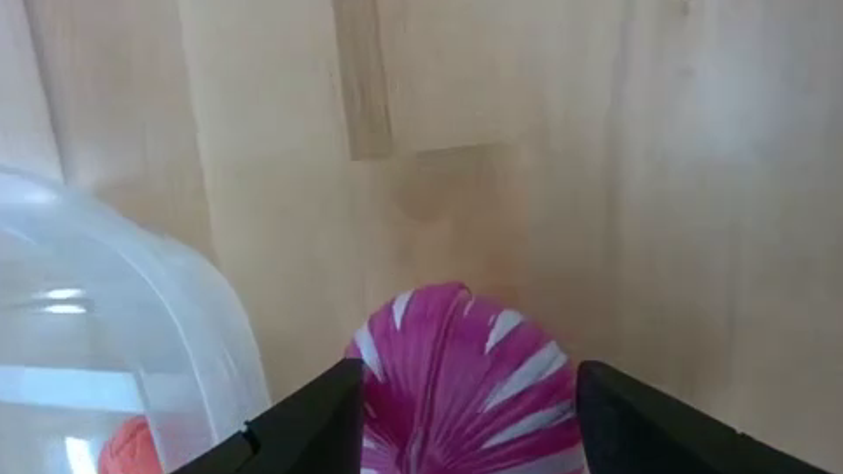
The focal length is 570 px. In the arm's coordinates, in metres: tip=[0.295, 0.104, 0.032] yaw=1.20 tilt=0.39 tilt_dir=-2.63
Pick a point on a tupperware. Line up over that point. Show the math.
Tupperware: at (32, 350)
Where the gripper would land: (473, 384)
Offset right in the image: about -0.149 m
Offset up in the image: about -0.009 m (as if seen from straight overhead; perspective puts the point's pixel above the landing spot)
Image right, in the arm's axes = (cos(yaw), sin(yaw)) = (cos(1.20), sin(1.20)) = (0.362, 0.932)
Image up, in the arm's axes = (-sin(yaw), cos(yaw)) = (-0.932, 0.362)
Move = offset right * image right + offset up * image up = -0.149 * (0.362, 0.932) + (-0.009) * (-0.932, 0.362) = (-0.046, -0.142) m
New position = tip + move = (0.295, 0.104) + (-0.046, -0.142) = (0.249, -0.038) m
Length of the move = sqrt((-0.046)^2 + (-0.142)^2) = 0.149 m
Already lined up (within 0.02 m)? 0.149 >= 0.02, so no
